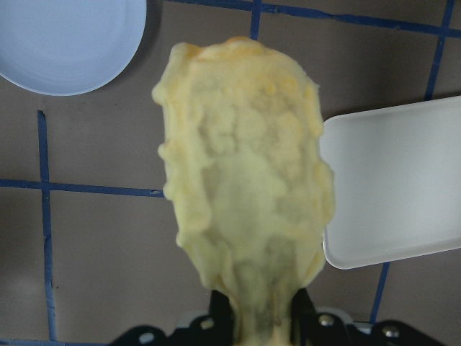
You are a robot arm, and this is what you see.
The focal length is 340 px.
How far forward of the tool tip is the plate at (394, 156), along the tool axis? 29.8 centimeters.
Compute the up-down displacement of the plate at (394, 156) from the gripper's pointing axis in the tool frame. Up: 4.7 centimeters.
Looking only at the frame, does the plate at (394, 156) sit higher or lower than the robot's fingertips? Higher.
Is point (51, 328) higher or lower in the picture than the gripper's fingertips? Lower.
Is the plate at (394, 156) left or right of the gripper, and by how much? Right: 20.5 centimeters.
